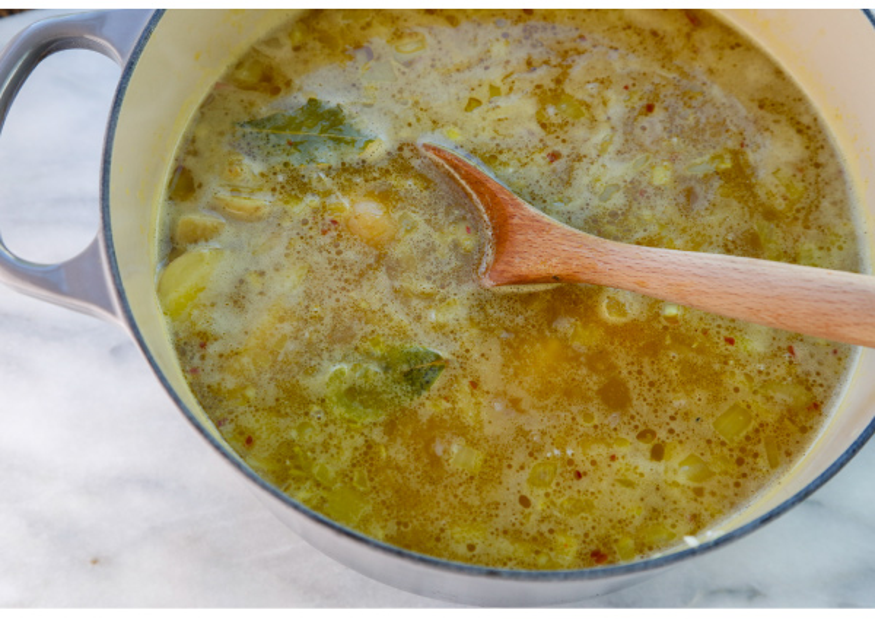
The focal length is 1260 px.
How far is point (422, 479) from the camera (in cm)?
40.7
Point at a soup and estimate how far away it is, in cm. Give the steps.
Location: (461, 361)
Edge pixels: (164, 244), (852, 349)
Size in the image = sqrt((852 - 164)^2 + (349 - 244)^2) = 696 px
Physical size ≈ 23.6 cm
Depth = focal length * physical size / size in the image = 1260 * 23.6 / 696 = 42.7 cm
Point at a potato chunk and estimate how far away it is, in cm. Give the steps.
Location: (185, 281)
Edge pixels: (164, 310), (210, 250)
Size in the image = sqrt((210 - 164)^2 + (310 - 250)^2) = 76 px
Physical size ≈ 2.6 cm
Depth = focal length * physical size / size in the image = 1260 * 2.6 / 76 = 43.1 cm
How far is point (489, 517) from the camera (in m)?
0.405
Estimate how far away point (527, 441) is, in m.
0.411
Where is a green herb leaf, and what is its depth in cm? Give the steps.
Location: (305, 135)
Edge pixels: (242, 136), (372, 137)
Size in the image = sqrt((372 - 242)^2 + (137 - 136)^2) = 130 px
Physical size ≈ 4.6 cm
Depth = focal length * physical size / size in the image = 1260 * 4.6 / 130 = 44.6 cm
